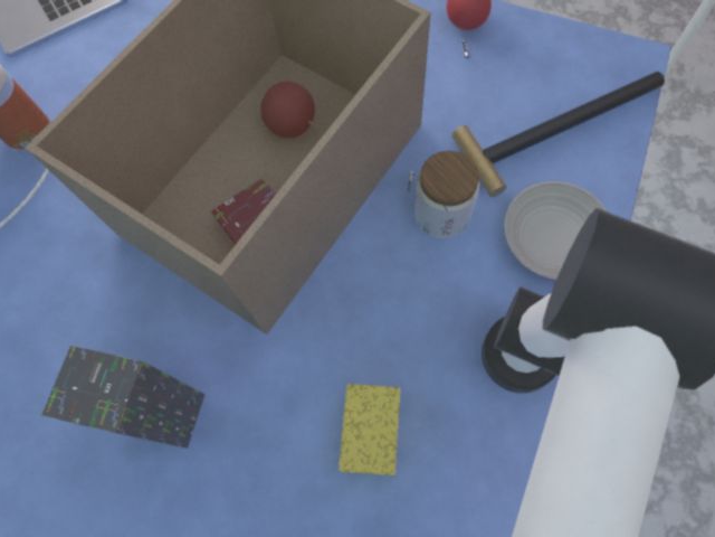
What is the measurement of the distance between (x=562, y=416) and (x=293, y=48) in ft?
2.453

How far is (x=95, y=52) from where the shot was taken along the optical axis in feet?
3.086

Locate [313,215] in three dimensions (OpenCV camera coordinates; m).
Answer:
(-0.051, -0.062, 0.677)

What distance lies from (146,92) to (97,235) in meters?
0.227

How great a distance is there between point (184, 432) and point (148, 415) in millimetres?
117

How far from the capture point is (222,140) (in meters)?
0.866

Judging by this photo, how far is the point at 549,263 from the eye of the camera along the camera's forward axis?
0.770m

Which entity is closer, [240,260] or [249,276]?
[240,260]

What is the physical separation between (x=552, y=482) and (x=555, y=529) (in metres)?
0.021

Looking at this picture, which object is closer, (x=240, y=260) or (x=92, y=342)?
(x=240, y=260)

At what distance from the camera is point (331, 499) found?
2.243 ft

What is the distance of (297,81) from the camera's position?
898 mm

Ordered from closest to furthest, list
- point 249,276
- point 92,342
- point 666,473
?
point 249,276 < point 92,342 < point 666,473

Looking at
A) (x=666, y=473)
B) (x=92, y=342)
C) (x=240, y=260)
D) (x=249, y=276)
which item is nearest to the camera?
(x=240, y=260)

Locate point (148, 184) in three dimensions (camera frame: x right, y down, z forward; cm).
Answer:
(-28.5, -11.5, 80.5)

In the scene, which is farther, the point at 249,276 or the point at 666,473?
the point at 666,473

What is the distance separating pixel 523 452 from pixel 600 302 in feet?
1.524

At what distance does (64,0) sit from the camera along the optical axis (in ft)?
3.172

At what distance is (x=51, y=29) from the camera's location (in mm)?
946

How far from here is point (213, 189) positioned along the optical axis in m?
0.837

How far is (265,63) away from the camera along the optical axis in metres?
0.891

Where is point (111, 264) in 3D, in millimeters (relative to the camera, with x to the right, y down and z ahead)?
(-335, -5, 807)

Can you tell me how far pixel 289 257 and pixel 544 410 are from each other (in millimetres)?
362
